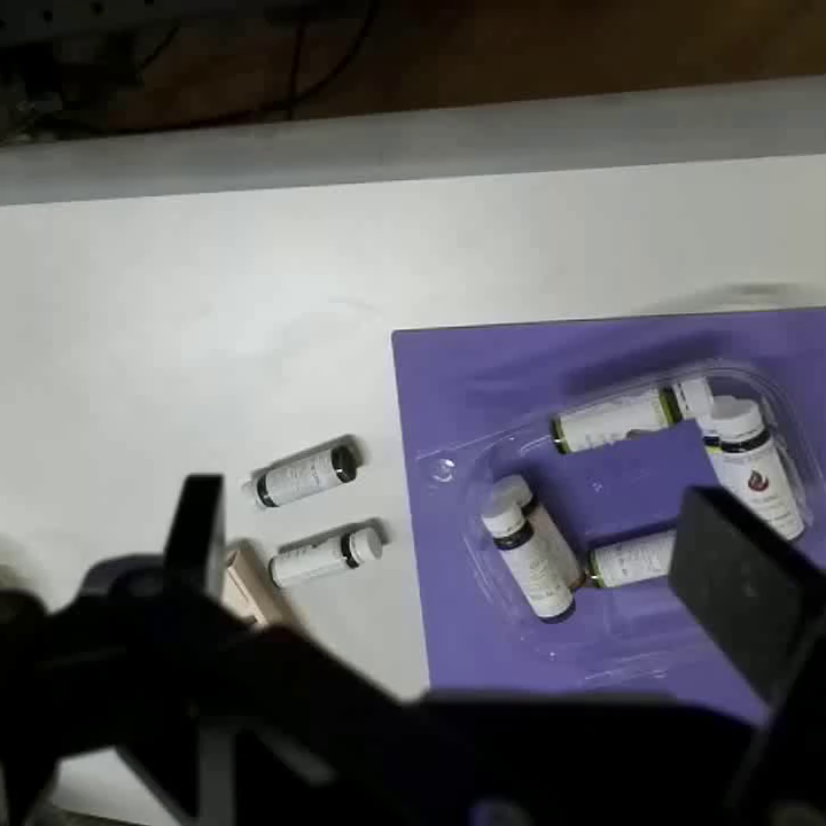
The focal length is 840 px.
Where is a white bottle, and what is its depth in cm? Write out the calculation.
Pixel: (317, 558)
Endpoints: (269, 575), (380, 540)
Size in the image = √((380 - 269)² + (575 - 540)²) = 116 px
Real size ≈ 8.3 cm
Distance = focal length × real size / size in the image = 840 × 8.3 / 116 = 60.1 cm
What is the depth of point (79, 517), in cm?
63.8
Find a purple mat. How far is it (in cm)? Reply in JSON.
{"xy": [469, 390], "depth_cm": 50.6}
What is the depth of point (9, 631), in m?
0.10
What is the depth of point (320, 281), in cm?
50.6
